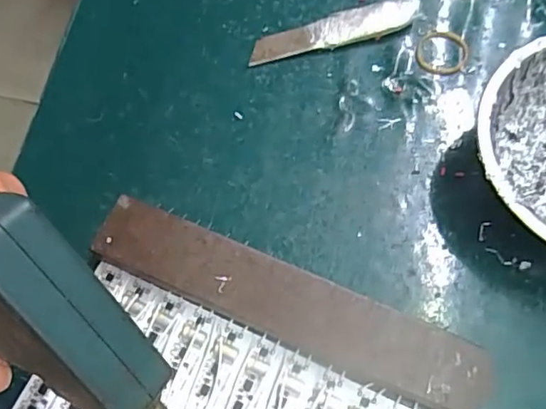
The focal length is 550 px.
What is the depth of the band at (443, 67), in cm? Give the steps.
Edges: (414, 53), (468, 53)
Real size ≈ 3.2 cm
Size in pixels = 468 - 414 = 54 px
Distance from the camera = focal length * real size / size in pixels = 550 * 3.2 / 54 = 32.6 cm
